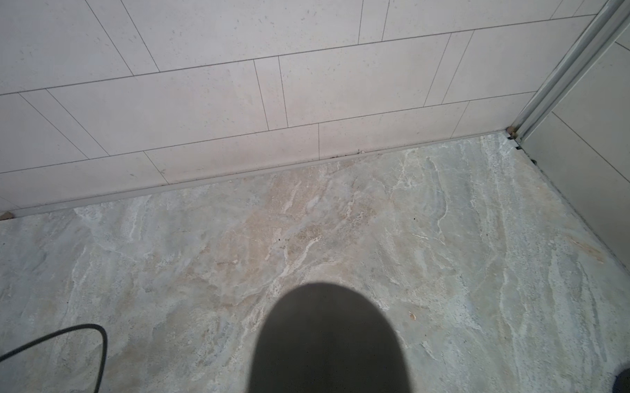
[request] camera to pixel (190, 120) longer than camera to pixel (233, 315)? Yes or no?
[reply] yes
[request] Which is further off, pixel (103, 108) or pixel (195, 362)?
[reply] Pixel (103, 108), I'd say.
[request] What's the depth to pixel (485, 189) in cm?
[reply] The depth is 45.5 centimeters.
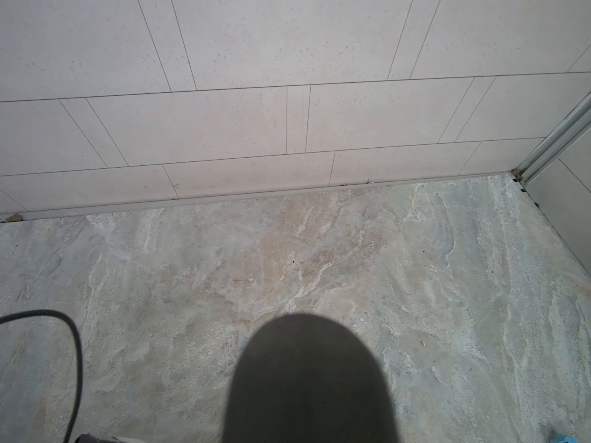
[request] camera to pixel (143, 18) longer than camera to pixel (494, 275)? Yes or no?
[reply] no
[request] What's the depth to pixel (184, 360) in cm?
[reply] The depth is 35.4 centimeters.
